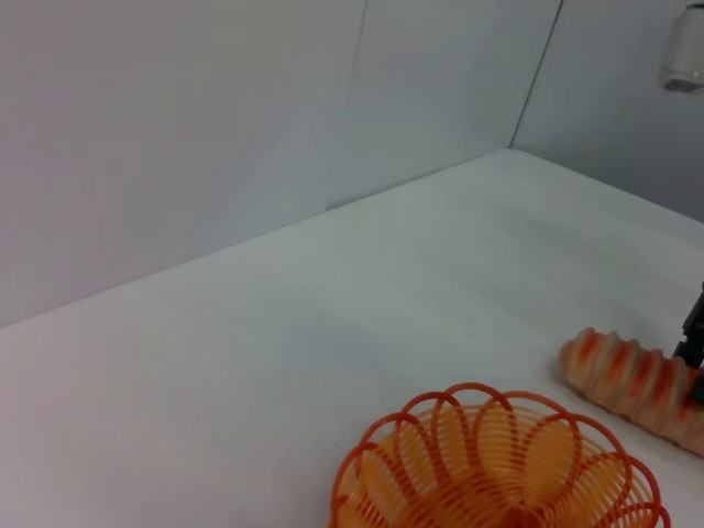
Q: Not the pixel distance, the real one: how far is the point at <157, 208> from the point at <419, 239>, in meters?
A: About 0.248 meters, straight-line.
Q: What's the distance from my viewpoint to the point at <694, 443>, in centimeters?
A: Maybe 41.3 centimeters.
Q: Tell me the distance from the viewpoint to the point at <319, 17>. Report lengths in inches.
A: The point at <319, 17> sits about 19.1 inches away.
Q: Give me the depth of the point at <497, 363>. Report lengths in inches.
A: That's 18.3 inches.
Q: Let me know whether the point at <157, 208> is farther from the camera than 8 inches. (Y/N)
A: Y
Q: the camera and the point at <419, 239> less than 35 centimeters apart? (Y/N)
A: N
